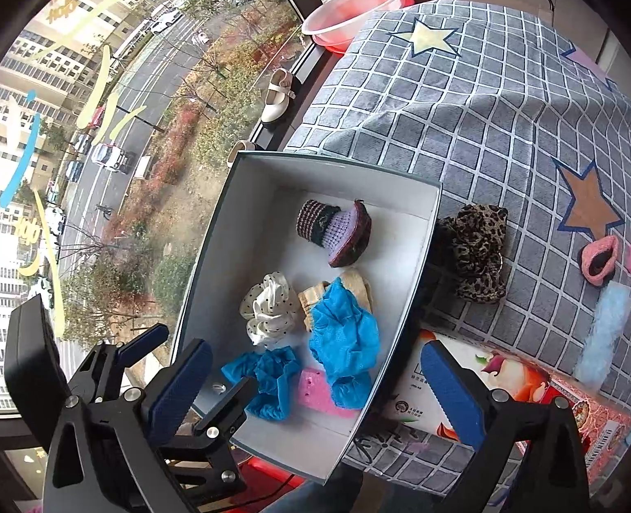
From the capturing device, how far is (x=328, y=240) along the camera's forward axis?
0.25m

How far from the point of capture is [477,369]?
0.17 metres

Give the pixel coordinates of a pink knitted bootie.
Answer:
[599,259]

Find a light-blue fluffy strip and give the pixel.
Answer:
(603, 333)

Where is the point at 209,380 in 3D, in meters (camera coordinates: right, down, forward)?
(-0.141, 0.162, 0.283)

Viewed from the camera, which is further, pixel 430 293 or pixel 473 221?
pixel 430 293

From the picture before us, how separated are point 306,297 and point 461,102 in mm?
306

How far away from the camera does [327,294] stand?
0.21 m

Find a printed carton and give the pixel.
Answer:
[517,398]

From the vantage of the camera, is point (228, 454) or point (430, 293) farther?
point (430, 293)

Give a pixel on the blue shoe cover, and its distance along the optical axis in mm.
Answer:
(345,337), 198 mm

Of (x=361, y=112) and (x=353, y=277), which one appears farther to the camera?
(x=361, y=112)

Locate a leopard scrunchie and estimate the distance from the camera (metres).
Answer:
[476, 251], 0.200 metres

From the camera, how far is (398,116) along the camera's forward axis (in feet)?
0.87

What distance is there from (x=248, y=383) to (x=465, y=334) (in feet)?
0.73

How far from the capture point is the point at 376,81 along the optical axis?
30.1 centimetres

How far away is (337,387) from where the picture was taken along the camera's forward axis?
0.22 meters

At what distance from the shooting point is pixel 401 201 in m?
0.24

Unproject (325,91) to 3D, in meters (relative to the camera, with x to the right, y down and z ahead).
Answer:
(0.015, -0.261, 0.336)

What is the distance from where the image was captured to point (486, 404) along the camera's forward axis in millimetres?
59

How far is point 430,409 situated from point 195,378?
19.3cm

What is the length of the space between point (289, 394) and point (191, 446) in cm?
18.1
